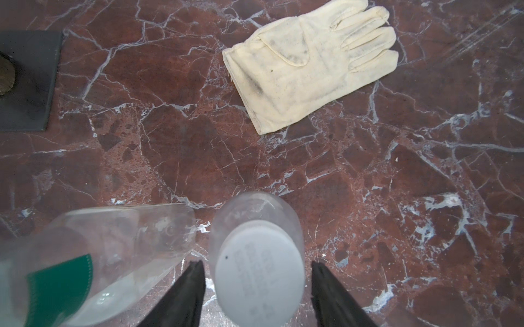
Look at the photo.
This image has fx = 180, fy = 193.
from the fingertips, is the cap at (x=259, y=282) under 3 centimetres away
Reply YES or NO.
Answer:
YES
